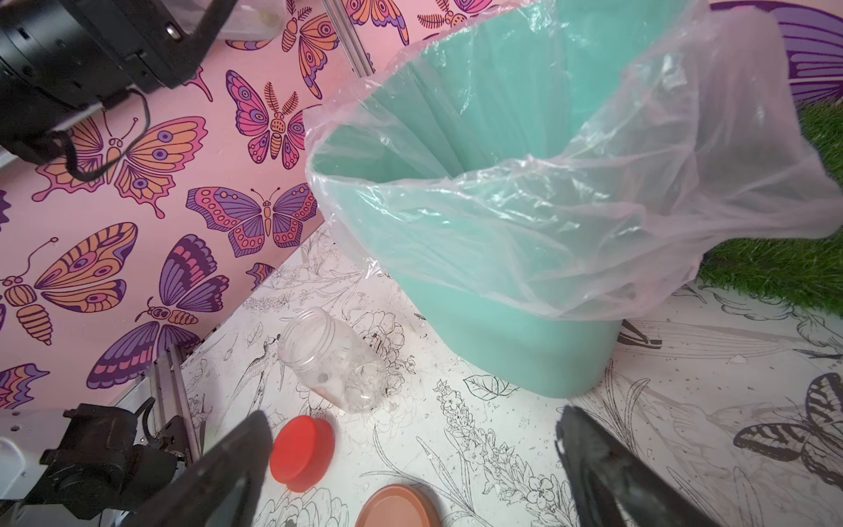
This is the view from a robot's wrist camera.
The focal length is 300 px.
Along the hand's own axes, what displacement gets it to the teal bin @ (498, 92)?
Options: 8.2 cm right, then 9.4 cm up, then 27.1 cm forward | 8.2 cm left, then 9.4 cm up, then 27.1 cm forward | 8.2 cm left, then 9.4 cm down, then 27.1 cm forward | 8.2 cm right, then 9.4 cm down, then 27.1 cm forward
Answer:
8.2 cm right, then 9.4 cm up, then 27.1 cm forward
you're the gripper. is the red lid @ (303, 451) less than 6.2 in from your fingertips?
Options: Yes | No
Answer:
No
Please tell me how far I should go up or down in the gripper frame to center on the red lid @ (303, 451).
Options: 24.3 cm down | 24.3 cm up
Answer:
24.3 cm down
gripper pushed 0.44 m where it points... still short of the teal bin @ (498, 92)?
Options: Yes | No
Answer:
No
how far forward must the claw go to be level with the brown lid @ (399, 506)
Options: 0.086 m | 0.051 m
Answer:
0.086 m
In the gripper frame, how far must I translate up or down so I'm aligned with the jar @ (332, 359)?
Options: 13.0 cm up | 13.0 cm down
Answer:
13.0 cm down
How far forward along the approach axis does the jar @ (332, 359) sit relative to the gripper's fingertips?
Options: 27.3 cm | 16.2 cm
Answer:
16.2 cm
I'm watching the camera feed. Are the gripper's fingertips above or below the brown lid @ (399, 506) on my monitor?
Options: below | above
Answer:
above
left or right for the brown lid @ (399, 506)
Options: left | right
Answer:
left
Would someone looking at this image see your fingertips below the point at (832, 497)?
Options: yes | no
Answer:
no
